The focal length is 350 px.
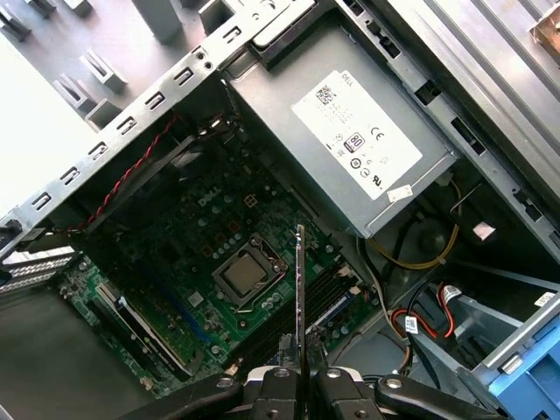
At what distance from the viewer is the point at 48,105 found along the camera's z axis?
0.37 m

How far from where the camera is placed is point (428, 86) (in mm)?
211

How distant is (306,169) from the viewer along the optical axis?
0.22 meters

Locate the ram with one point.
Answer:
(299, 280)

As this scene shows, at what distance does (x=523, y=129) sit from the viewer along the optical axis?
1.231 ft

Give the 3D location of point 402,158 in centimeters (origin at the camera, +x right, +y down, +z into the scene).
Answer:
(7.8, -3.5, 21.7)

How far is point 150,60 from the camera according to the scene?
1.199 ft

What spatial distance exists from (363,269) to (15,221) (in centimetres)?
29.6

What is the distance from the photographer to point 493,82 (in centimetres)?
37.5

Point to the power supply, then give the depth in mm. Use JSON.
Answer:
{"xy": [350, 149], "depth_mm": 217}

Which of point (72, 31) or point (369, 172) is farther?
point (72, 31)

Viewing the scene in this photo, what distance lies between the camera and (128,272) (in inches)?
12.52

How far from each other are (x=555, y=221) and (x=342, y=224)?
131 millimetres

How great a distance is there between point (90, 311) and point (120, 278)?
0.301 feet

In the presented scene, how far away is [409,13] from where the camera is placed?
0.20 m

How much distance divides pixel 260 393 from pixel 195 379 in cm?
28.5

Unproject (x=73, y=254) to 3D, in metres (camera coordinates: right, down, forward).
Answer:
(-0.203, 0.039, 0.342)

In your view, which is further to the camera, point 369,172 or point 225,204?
point 225,204

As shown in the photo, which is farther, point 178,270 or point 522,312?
point 178,270
